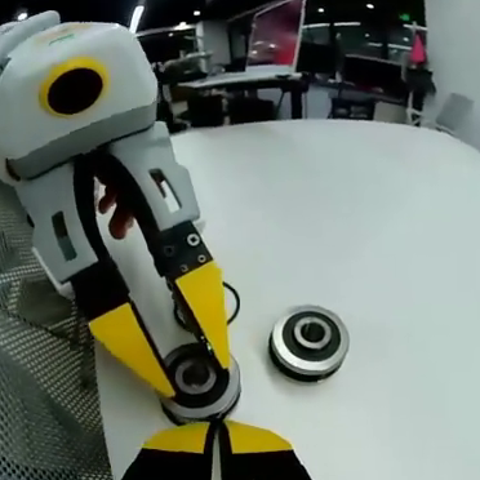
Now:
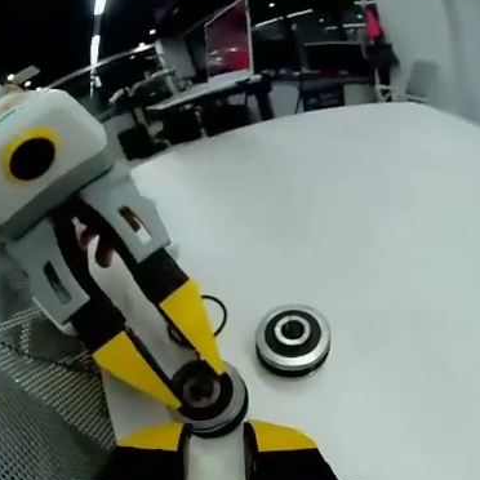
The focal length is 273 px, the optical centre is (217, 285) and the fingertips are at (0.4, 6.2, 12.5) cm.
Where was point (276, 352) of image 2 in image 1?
[292, 353]
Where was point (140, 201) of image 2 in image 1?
[174, 167]
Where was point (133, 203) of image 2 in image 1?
[167, 167]
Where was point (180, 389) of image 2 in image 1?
[172, 371]
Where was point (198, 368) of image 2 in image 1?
[195, 352]
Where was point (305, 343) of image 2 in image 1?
[323, 349]
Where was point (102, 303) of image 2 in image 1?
[109, 268]
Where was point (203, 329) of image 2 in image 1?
[217, 315]
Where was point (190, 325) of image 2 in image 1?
[203, 309]
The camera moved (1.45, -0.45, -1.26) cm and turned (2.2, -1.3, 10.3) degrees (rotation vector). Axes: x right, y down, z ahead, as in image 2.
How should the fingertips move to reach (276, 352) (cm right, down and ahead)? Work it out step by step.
Match in image 1: (292, 353)
Lens distortion: small
Corrected for the turn = (292, 353) rotated by (-2.2, 1.3, -10.3) degrees = (312, 349)
Shift in x = 312 - 276 = 36 px
Pixels from centre = 312 - 217 = 95 px
Depth = (focal length · move right - pixels from centre · move ahead) / shift = (273 · 1.45 - 95 · (-1.26)) / 36 = (395.85 - (-119.7)) / 36 = 515.55 / 36 = 14.3 cm
Right of the camera = (x - centre x) · depth / focal length = (276 - 217) · 14.3 / 273 = 3.1 cm
Down from the camera = (y - centre y) · depth / focal length = (352 - 285) · 14.3 / 273 = 3.5 cm
Offset = (right, down, depth) - fingertips = (3.1, 3.5, 14.3) - (0.4, 6.2, 12.5) = (2.7, -2.7, 1.8) cm
Would closing now pinch that exact spot? no
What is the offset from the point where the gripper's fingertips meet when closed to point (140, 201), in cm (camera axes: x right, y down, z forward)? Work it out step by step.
Match in image 1: (174, 167)
Lens distortion: noticeable, but triangulation still works here
Corrected for the turn = (174, 167) rotated by (-2.2, 1.3, -10.3) degrees = (162, 188)
Shift in x = 162 - 140 = 22 px
Pixels from centre = 162 - 217 = -55 px
Depth = (focal length · move right - pixels from centre · move ahead) / shift = (273 · 1.45 - (-55) · (-1.26)) / 22 = (395.85 - 69.3) / 22 = 326.55 / 22 = 14.8 cm
Right of the camera ≈ -4.5 cm
Down from the camera ≈ -4.9 cm
Offset = (right, down, depth) - fingertips = (-4.5, -4.9, 14.8) - (0.4, 6.2, 12.5) = (-4.9, -11.1, 2.3) cm
Would closing now pinch that exact spot? no
